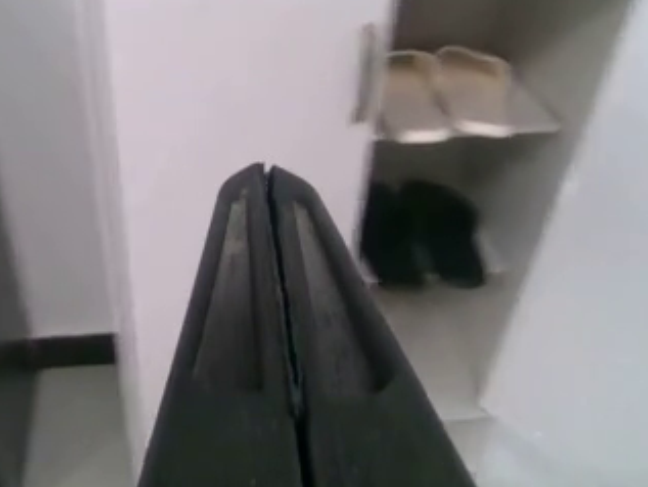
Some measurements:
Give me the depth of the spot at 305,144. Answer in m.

Around 0.594 meters

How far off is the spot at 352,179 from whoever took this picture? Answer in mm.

Around 628 millimeters

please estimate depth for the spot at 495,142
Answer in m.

Around 0.862 meters

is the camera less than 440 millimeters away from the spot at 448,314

No

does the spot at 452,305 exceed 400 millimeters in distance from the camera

Yes

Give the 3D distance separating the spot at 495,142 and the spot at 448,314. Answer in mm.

Around 284 millimeters

